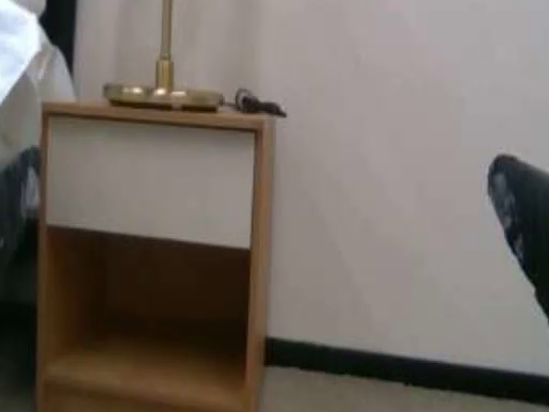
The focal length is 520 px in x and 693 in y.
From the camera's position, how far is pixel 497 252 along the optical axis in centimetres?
113.4

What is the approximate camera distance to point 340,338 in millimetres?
1173

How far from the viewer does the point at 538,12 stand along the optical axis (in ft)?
3.536

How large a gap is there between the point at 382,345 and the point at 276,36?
0.553 metres

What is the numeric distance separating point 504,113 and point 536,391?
441mm

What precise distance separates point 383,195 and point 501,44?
33.2 centimetres

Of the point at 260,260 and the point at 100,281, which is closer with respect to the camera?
the point at 260,260

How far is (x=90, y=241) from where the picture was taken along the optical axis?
1059mm

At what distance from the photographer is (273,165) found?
3.580 feet

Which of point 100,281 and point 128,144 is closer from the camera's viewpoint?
point 128,144

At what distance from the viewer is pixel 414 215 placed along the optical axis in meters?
1.136

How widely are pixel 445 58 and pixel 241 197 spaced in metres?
0.534

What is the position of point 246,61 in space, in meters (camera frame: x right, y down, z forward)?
(-0.063, -0.240, 1.128)

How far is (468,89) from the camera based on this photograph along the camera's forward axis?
110.2 centimetres

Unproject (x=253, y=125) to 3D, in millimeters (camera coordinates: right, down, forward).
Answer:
(-36, -97, 817)

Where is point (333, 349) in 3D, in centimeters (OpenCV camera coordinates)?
(12.5, 23.4, 117.1)

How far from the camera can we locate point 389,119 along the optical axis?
112.0cm

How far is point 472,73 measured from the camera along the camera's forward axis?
1098 millimetres

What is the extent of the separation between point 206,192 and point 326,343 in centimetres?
47.3

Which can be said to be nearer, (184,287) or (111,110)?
(111,110)

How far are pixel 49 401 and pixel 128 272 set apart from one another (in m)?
0.304
